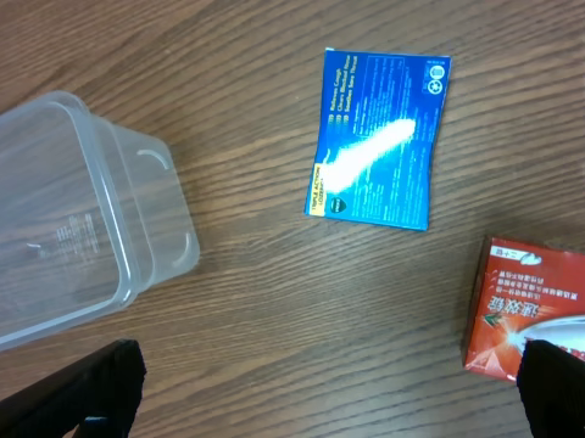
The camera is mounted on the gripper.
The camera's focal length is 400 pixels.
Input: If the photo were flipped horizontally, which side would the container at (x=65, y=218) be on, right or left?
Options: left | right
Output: right
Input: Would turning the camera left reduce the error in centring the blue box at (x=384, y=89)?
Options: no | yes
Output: no
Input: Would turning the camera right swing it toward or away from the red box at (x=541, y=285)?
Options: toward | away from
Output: toward
